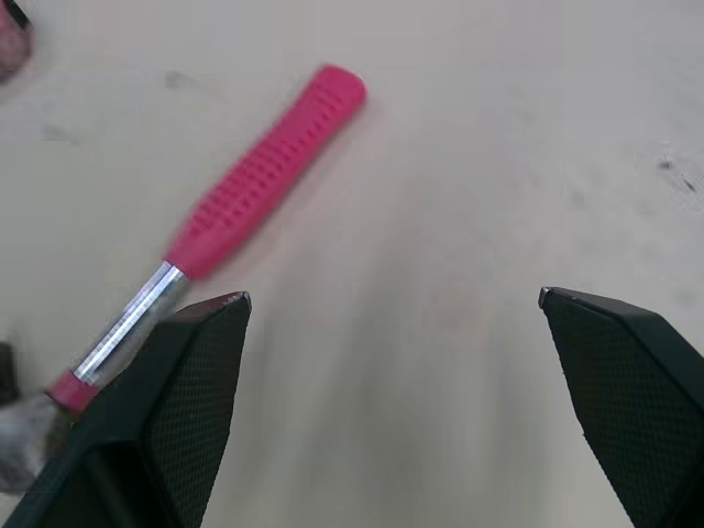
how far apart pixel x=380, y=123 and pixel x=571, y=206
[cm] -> 8.6
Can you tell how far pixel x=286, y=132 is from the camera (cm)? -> 16.4
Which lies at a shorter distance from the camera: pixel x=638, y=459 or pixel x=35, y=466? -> pixel x=638, y=459
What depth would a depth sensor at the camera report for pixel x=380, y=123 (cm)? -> 18.8
